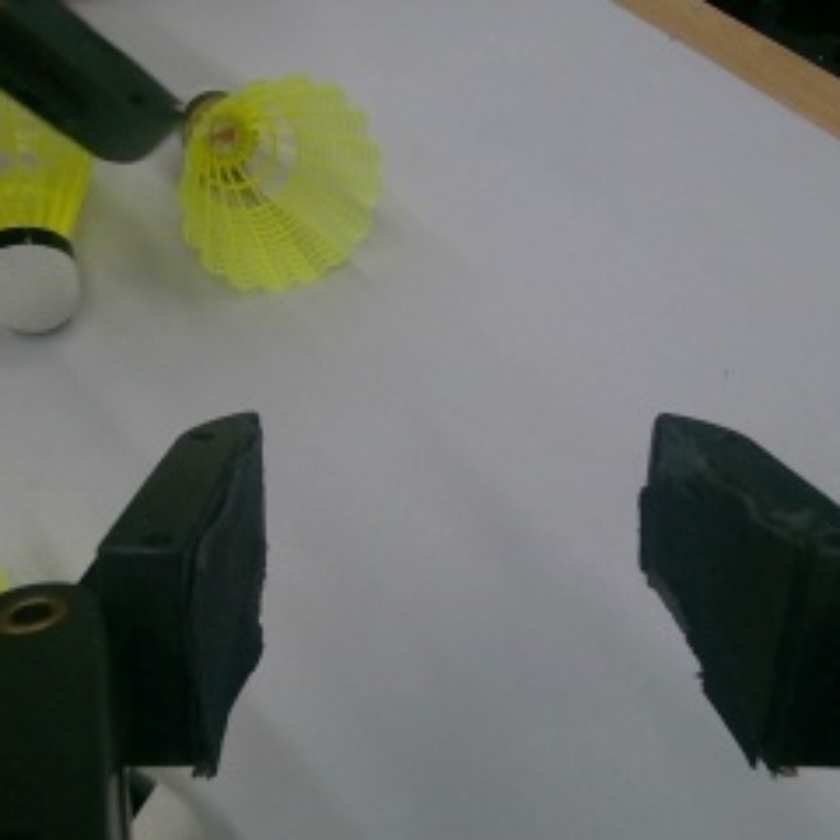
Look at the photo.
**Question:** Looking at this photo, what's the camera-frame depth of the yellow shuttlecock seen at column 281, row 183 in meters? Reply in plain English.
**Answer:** Along the camera's viewing axis, the yellow shuttlecock seen at column 281, row 183 is 0.23 m out.

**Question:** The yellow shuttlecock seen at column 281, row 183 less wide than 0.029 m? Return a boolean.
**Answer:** False

